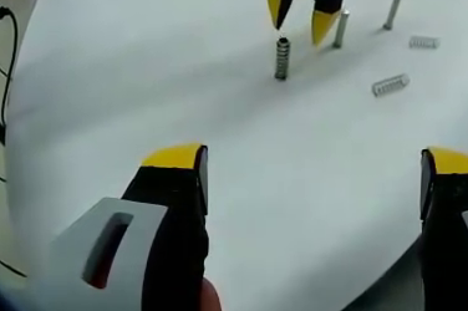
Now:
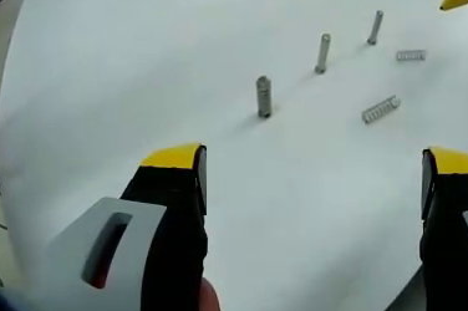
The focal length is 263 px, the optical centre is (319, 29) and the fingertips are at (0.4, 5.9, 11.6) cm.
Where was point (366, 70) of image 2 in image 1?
[380, 50]
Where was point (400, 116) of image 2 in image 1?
[408, 94]
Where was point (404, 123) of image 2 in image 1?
[412, 100]
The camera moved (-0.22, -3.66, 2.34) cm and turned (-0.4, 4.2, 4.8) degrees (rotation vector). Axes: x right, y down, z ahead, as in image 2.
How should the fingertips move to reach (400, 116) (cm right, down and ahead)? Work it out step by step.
In image 1: (408, 94)
Lens distortion: too large to triangulate
Estimated depth ≈ 30.3 cm
Right of the camera ≈ 10.0 cm
Down from the camera ≈ 10.7 cm
From the fingertips = (right, down, depth) − fingertips = (10.0, 10.7, 30.3) − (0.4, 5.9, 11.6) = (9.6, 4.8, 18.7) cm
Is that point where the fingertips would close? no
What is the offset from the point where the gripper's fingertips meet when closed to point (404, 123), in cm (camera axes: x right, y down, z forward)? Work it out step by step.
In image 1: (412, 100)
Lens distortion: too large to triangulate
Estimated depth ≈ 29.5 cm
Right of the camera ≈ 10.3 cm
Down from the camera ≈ 11.4 cm
From the fingertips = (right, down, depth) − fingertips = (10.3, 11.4, 29.5) − (0.4, 5.9, 11.6) = (9.9, 5.5, 17.9) cm
Is that point where the fingertips would close? no
